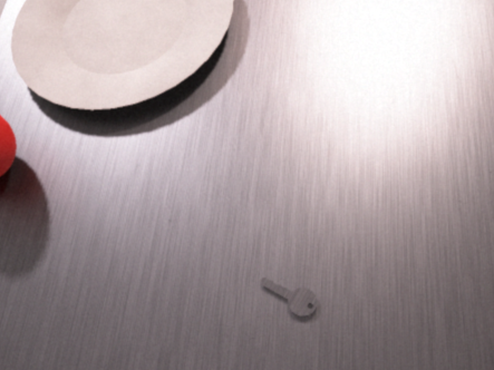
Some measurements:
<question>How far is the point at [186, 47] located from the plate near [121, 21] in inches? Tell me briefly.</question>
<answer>approx 3.4 inches</answer>
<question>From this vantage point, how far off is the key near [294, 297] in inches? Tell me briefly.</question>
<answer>Approximately 14.5 inches.</answer>
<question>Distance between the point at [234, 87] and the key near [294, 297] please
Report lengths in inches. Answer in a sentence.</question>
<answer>They're about 7.9 inches apart.</answer>
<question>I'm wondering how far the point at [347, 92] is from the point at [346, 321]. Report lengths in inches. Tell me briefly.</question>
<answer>Just about 7.7 inches.</answer>
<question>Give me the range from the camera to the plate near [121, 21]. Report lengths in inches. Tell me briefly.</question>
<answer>Depth: 20.5 inches.</answer>
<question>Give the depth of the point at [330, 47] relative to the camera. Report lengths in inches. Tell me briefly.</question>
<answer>Close to 18.6 inches.</answer>
